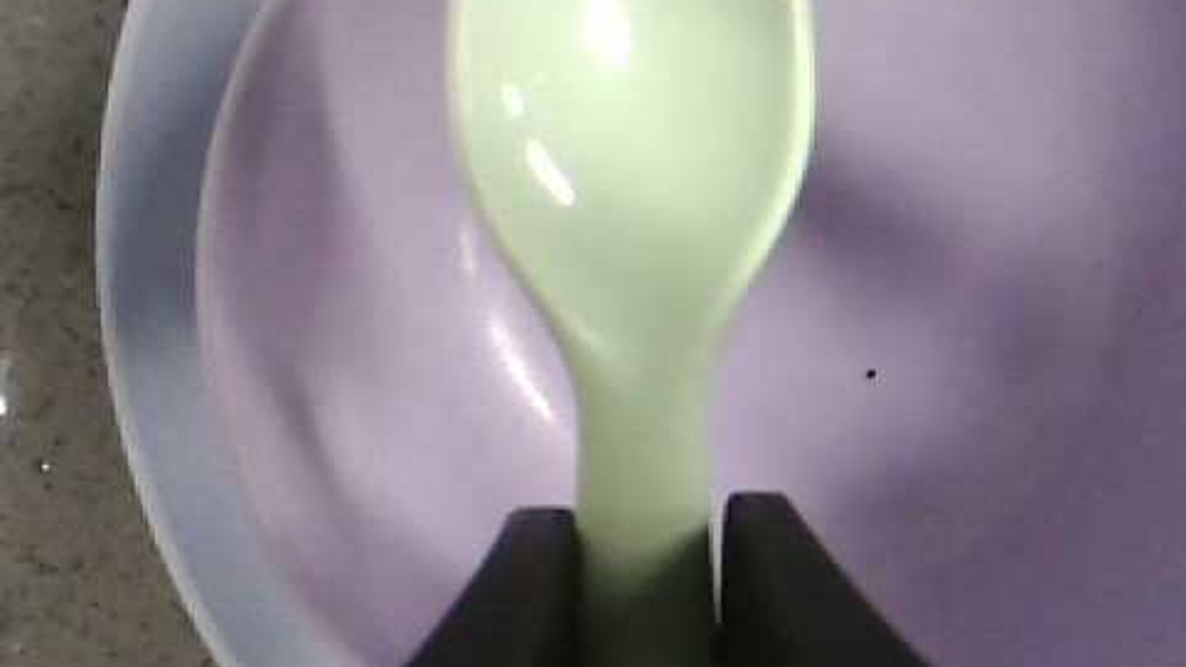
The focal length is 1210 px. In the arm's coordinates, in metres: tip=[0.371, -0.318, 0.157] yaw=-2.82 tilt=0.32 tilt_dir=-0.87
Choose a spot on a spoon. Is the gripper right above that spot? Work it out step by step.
Spoon: at (633, 82)
Spot straight below the gripper: (645, 583)
Offset right in the picture ≈ -0.001 m
Offset up in the picture ≈ 0.049 m
Picture right, in the arm's axes = (cos(yaw), sin(yaw)) = (cos(-2.82), sin(-2.82)) = (-0.949, -0.316)
Picture up, in the arm's axes = (-sin(yaw), cos(yaw)) = (0.316, -0.949)
Move = offset right · picture right + offset up · picture up = -0.001 · (-0.949, -0.316) + 0.049 · (0.316, -0.949) = (0.016, -0.046) m
Target = tip + move = (0.371, -0.318) + (0.016, -0.046) = (0.387, -0.364) m
Distance to move = √(0.016² + (-0.046)²) = 0.049 m
Lined up (within 0.02 m)? 0.049 ≥ 0.02, so no
